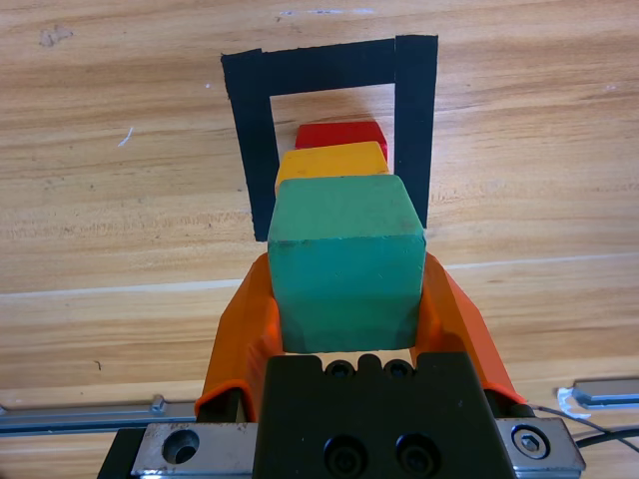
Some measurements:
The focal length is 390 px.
The estimated width of the green cube is 0.042 m.
Comparing the metal rail and the green cube, the more distant object is the metal rail.
